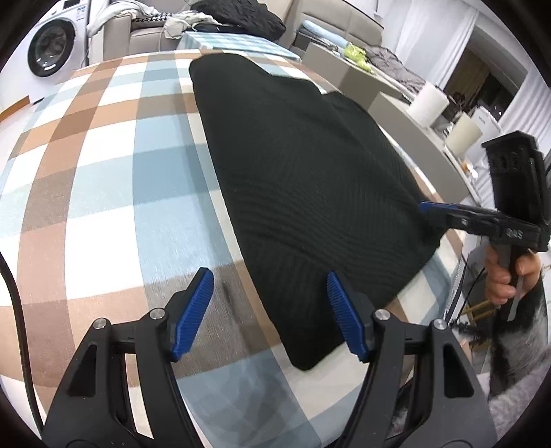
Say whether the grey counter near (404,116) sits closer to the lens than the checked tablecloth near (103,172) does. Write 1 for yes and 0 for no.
0

